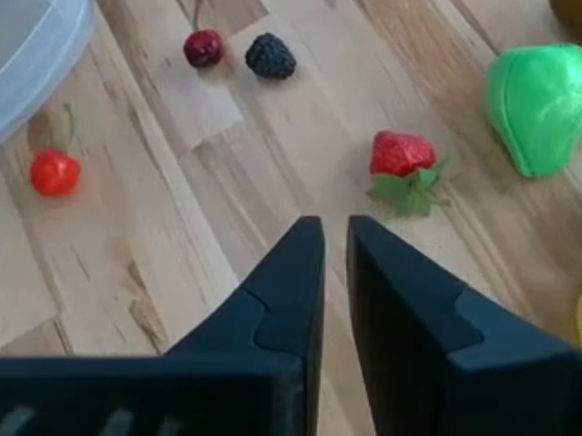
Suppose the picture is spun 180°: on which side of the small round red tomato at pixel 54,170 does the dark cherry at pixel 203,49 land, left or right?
left
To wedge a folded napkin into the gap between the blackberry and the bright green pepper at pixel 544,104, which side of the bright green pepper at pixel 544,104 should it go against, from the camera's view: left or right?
left
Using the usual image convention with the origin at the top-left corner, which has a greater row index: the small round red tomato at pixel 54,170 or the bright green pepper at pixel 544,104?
the small round red tomato
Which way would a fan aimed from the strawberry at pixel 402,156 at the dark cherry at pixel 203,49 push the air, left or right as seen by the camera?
left
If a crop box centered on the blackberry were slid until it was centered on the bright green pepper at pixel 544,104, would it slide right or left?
right
